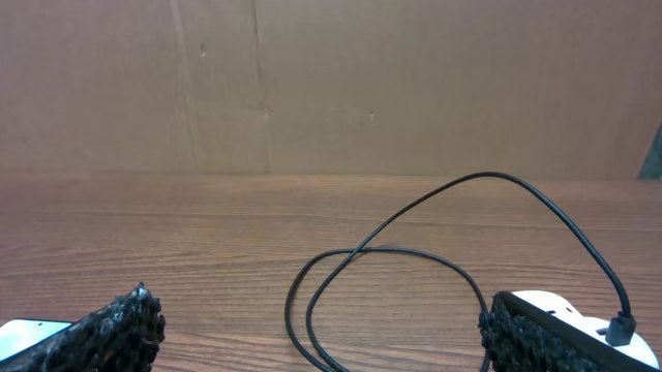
Should you shift left or right to be lined up with the phone near (24, 332)?
[1] left
[2] right
1
In the wrist cam view, is the phone near (24, 332) up or down from where the gripper points, and by how much?
[1] up: 18.5 centimetres
[2] down: 18.5 centimetres
2
Forward distance along the gripper's axis, fingertips to the phone near (24, 332)?
[1] 15.3 centimetres
[2] 9.9 centimetres
[3] 23.7 centimetres
1
